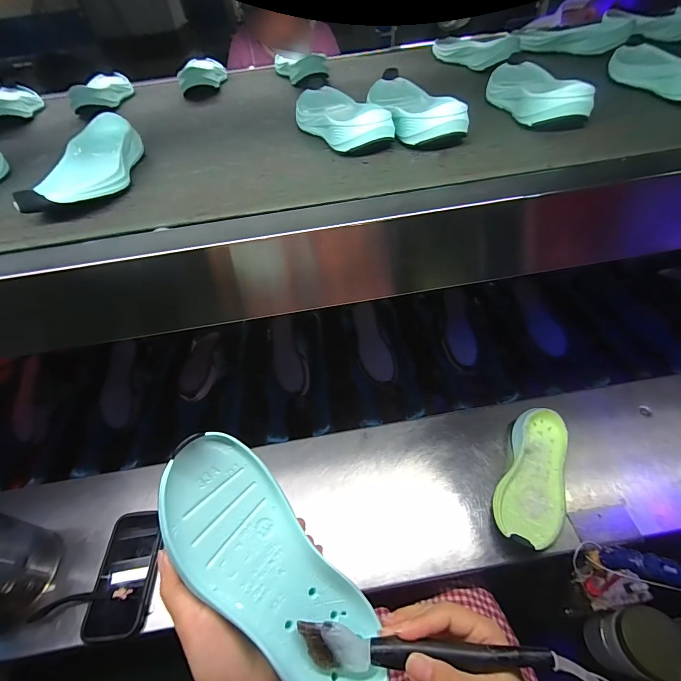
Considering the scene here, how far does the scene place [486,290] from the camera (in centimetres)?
95.4

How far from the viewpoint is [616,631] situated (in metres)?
0.450

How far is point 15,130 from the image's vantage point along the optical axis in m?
0.632

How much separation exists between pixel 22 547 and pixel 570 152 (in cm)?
90.8

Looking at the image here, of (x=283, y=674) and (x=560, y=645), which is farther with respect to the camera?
(x=560, y=645)

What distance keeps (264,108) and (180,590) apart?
665mm

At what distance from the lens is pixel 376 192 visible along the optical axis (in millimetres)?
353

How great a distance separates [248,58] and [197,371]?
1.147 meters

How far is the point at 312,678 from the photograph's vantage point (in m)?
0.238

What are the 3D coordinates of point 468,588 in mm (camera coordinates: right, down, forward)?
(188, 365, 501)

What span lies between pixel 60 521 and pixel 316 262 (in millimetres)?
602

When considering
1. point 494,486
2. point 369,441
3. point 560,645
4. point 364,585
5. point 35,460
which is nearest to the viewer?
point 364,585

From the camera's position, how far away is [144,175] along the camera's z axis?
433 mm

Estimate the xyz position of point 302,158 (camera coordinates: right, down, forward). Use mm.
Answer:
(-48, -228, 425)

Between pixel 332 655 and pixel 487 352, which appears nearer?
pixel 332 655

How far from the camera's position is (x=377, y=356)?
30.12 inches

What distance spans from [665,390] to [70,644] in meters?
1.035

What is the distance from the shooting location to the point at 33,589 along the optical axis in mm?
496

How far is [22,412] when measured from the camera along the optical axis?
722mm

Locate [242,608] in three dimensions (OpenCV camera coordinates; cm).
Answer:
(-7.1, 19.5, 24.7)

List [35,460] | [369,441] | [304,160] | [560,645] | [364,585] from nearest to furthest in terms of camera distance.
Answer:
[304,160] → [364,585] → [369,441] → [35,460] → [560,645]

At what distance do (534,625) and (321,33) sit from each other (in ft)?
6.573
